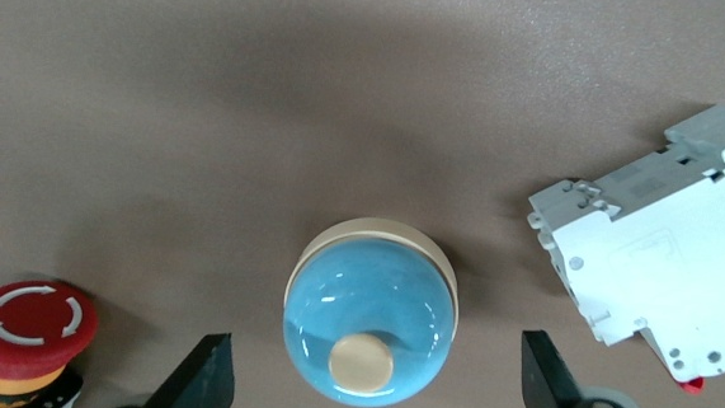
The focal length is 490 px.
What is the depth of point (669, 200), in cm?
13.9
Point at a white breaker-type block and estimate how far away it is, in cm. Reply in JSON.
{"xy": [676, 249], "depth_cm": 14.3}
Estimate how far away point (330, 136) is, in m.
0.17
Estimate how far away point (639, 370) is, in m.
0.19
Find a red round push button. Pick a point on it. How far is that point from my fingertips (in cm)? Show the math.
Where the fingertips would meet: at (376, 341), depth: about 16.4 cm
Red round push button: at (48, 322), depth: about 17.3 cm
Forward = object depth - fingertip depth = 17.3 - 16.4 = 0.9 cm
Right of the fingertips: about -11.7 cm
Down from the fingertips: about -0.3 cm
Total distance = sqrt(forward^2 + right^2 + down^2) = sqrt(0.9^2 + (-11.7)^2 + (-0.3)^2) = 11.7 cm
